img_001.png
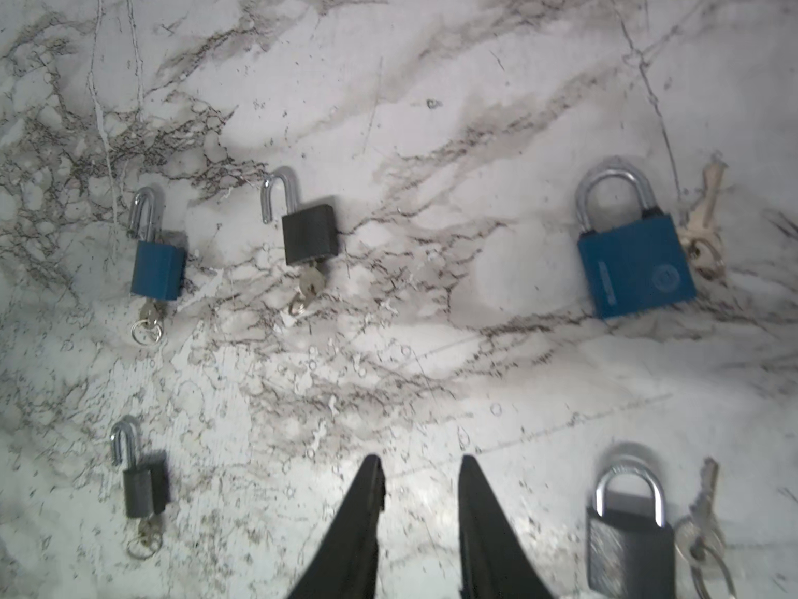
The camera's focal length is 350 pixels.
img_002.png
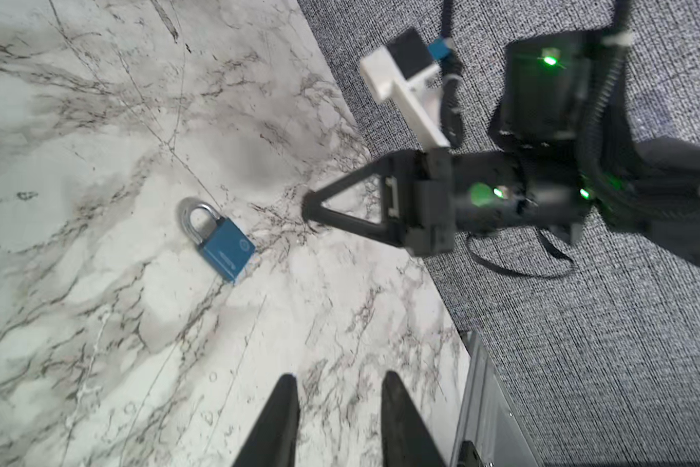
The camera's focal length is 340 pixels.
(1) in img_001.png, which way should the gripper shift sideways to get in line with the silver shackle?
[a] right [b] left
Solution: [a] right
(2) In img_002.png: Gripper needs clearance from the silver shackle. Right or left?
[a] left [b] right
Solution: [b] right
